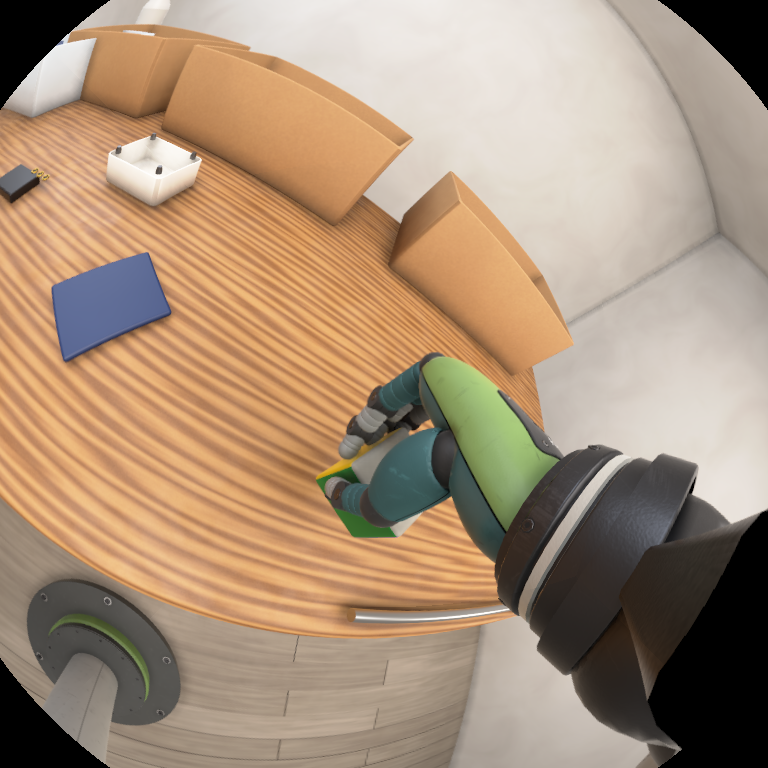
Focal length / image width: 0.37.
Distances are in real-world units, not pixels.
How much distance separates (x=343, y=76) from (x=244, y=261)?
4.764 ft

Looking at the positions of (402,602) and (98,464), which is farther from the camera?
(402,602)

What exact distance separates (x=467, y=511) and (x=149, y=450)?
9.83 inches

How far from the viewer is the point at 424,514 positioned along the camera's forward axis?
34.8 centimetres

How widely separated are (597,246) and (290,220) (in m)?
1.84

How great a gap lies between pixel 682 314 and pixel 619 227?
668mm

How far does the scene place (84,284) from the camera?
0.16 metres

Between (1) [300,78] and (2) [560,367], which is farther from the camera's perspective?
(2) [560,367]

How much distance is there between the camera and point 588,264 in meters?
1.41

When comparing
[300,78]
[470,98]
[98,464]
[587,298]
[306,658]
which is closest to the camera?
[98,464]

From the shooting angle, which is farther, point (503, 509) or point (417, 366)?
point (417, 366)

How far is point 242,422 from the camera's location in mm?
251

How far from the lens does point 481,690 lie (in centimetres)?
86.7

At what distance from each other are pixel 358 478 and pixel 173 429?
0.18 m

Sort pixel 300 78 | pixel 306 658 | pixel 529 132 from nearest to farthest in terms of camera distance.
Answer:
pixel 300 78
pixel 306 658
pixel 529 132

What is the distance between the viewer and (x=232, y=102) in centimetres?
26.8

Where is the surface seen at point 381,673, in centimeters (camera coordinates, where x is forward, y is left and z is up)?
(76.5, 1.1, -123.9)

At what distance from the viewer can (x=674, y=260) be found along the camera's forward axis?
110.3 cm

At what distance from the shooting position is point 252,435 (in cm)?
25.3

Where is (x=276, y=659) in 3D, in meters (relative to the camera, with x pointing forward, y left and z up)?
(0.600, 0.371, -0.952)

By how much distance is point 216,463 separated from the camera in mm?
219

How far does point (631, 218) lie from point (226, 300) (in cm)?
207.6

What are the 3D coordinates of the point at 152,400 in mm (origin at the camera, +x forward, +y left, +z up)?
(198, 210, -15)
